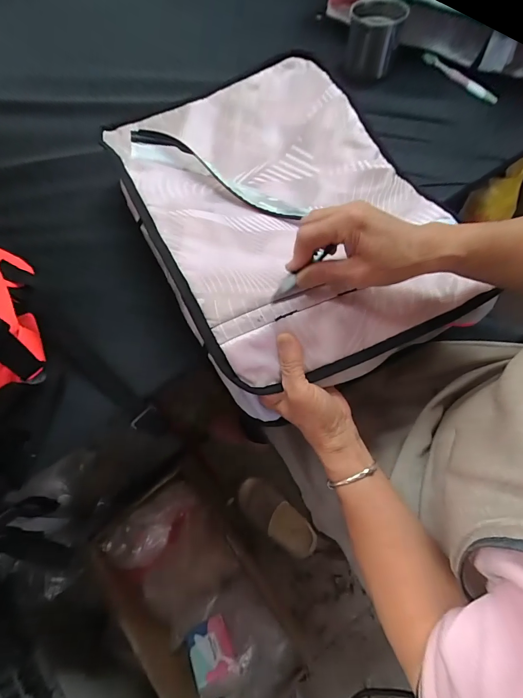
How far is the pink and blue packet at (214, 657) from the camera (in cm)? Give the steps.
Edge pixels: (208, 618), (224, 681)
True size ~ 14.0 cm
Apparent size = sqrt((224 - 208)**2 + (681 - 618)**2) = 65 px
Focal length ~ 370 px
Distance from the camera = focal length * true size / apparent size = 370 * 14.0 / 65 = 79.7 cm
